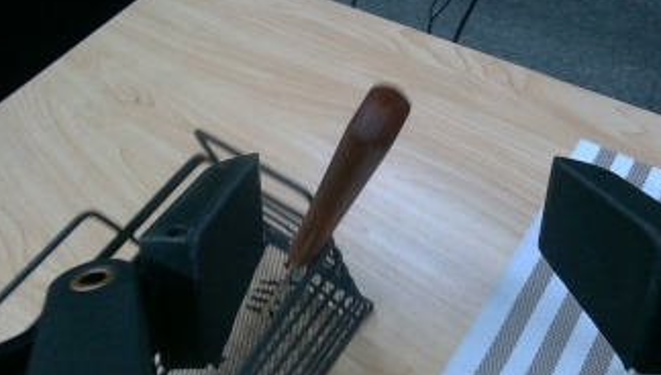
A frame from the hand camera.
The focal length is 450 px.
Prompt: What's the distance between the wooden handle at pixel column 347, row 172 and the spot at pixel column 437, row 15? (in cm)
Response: 131.3 centimeters

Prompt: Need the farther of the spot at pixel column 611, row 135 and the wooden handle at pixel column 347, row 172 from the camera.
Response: the spot at pixel column 611, row 135

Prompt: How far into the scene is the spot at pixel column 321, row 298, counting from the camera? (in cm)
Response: 28.4 centimeters

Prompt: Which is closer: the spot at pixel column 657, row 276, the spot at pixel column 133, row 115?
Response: the spot at pixel column 657, row 276

